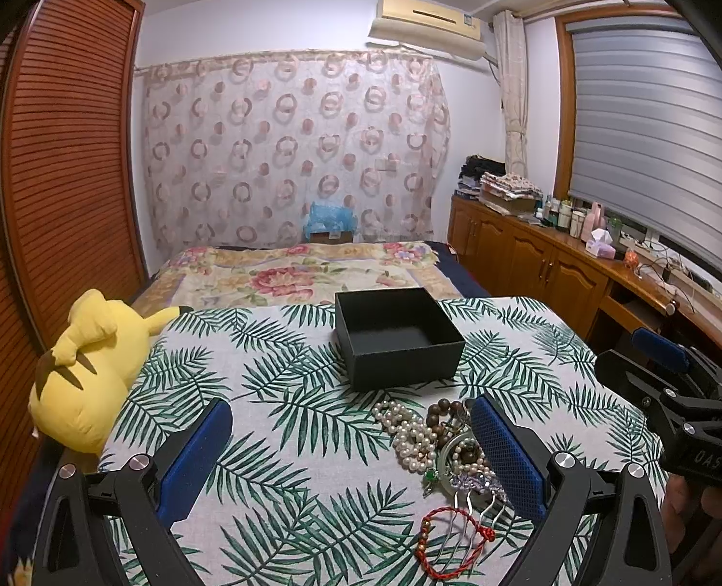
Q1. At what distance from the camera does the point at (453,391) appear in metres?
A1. 0.320

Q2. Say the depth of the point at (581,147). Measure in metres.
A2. 1.385

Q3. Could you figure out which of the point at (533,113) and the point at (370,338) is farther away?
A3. point at (533,113)

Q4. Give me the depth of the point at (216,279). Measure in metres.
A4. 1.194

